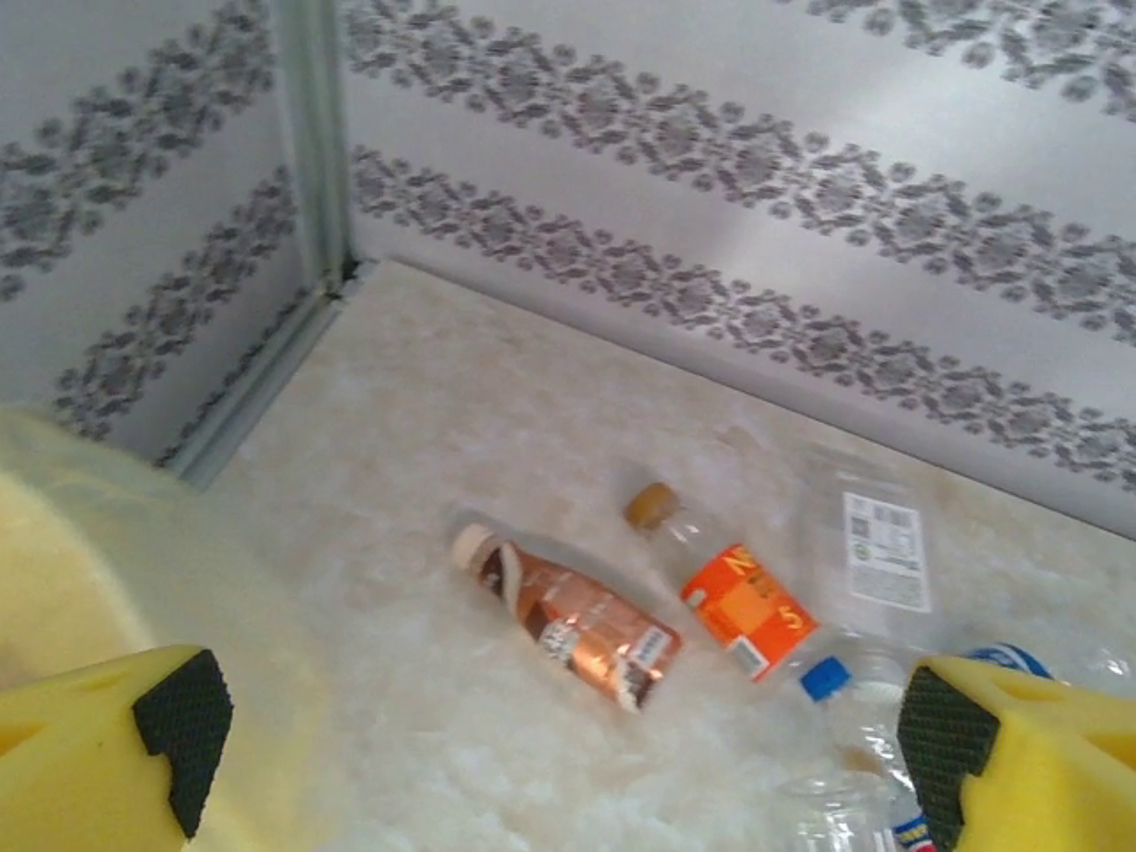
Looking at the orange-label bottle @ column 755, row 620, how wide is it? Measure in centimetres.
~7 cm
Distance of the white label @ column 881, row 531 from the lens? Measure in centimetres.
~51 cm
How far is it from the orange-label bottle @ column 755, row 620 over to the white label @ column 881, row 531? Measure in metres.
~0.14 m
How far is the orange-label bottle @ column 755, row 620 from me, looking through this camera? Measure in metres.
~0.45 m
